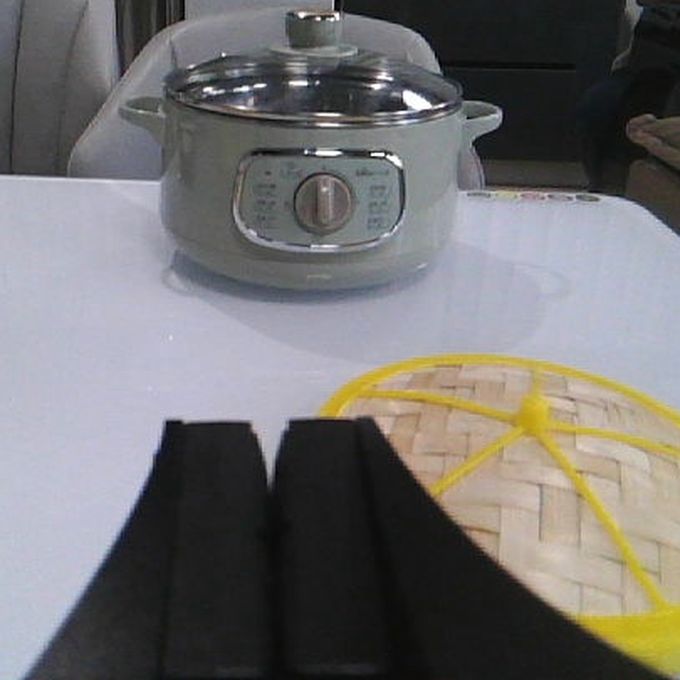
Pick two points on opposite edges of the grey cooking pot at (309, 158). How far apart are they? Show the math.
Real span ≈ 25.1 cm
Edges: (166, 81), (445, 240)
Span in pixels = √((445 - 166)² + (240 - 81)²) = 321 px
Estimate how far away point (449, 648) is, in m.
0.071
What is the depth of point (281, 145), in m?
0.567
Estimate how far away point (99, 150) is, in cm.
95.4
